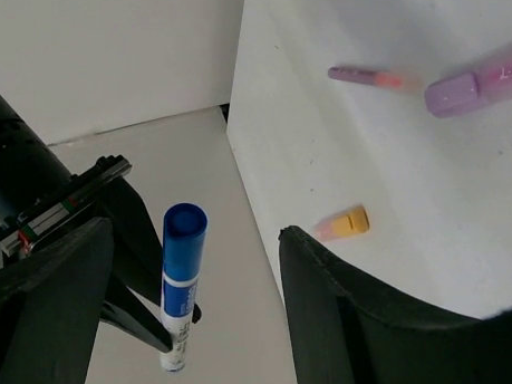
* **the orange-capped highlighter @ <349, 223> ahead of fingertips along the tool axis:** 15.2 cm
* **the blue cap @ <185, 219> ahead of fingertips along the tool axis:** 0.7 cm
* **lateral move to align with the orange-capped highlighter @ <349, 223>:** right by 13.4 cm
